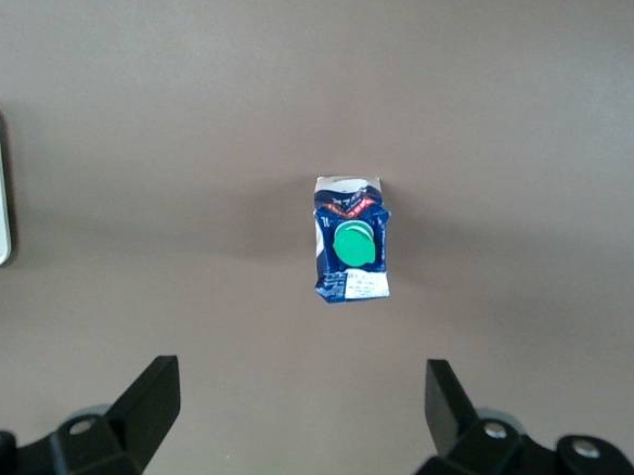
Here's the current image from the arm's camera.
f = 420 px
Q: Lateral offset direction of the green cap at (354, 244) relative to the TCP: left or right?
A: right
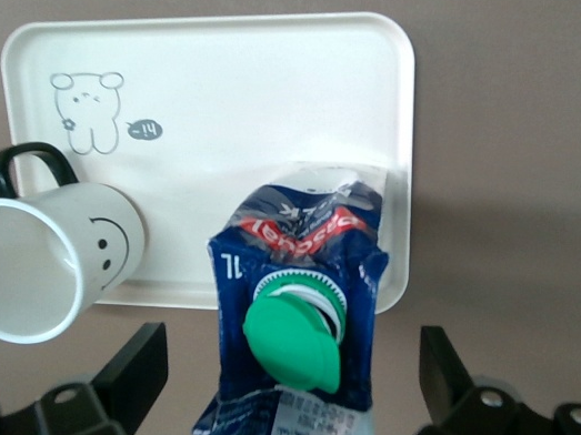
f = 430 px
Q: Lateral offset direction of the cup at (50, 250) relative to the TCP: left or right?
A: left
